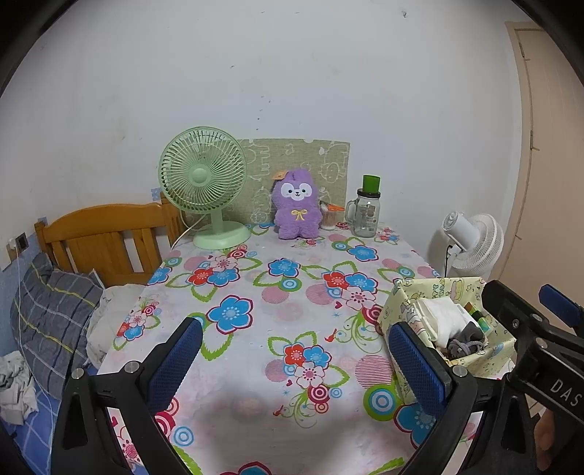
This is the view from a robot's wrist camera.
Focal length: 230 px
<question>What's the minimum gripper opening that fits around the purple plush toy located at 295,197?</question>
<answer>12.4cm</answer>
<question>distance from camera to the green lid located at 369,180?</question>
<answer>60.0cm</answer>
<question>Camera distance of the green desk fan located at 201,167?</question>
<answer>44.1cm</answer>
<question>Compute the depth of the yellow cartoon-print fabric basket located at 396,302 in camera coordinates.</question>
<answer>28.8cm</answer>
